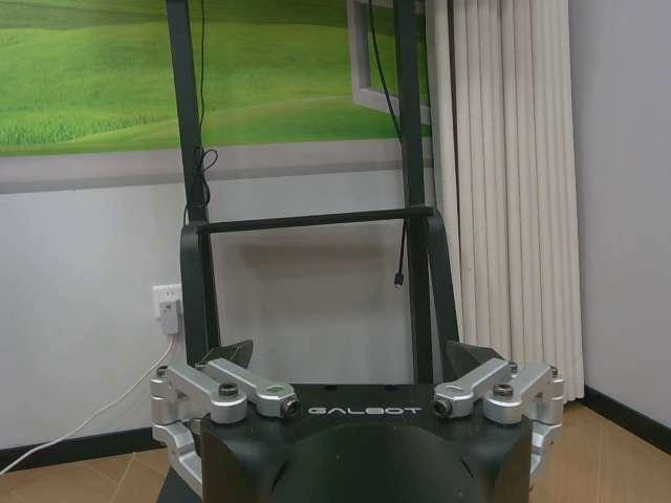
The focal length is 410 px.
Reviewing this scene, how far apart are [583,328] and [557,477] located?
42.6cm

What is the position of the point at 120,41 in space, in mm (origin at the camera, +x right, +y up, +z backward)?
(-504, 514, -971)

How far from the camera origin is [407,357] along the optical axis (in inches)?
46.87

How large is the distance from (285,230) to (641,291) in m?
0.867

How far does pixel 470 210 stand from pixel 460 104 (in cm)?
25.9

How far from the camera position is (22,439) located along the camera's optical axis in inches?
40.51

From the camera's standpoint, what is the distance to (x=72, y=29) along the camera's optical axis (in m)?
0.952

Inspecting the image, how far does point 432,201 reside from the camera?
110.8cm

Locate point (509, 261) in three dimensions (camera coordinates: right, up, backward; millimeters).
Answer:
(461, -15, -1056)

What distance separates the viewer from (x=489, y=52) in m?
0.989

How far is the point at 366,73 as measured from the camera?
1.082 m

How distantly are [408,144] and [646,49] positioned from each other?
21.05 inches

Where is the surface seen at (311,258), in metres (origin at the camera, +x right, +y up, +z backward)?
(-0.051, -0.007, -1.111)

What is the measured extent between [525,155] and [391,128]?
349mm

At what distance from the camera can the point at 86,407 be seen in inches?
41.25

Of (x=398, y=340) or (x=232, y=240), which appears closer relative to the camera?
(x=232, y=240)

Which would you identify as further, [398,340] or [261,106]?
[398,340]

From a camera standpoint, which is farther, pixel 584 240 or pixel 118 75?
pixel 584 240

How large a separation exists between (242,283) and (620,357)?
0.977m

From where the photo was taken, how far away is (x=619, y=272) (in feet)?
3.265

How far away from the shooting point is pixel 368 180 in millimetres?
1114
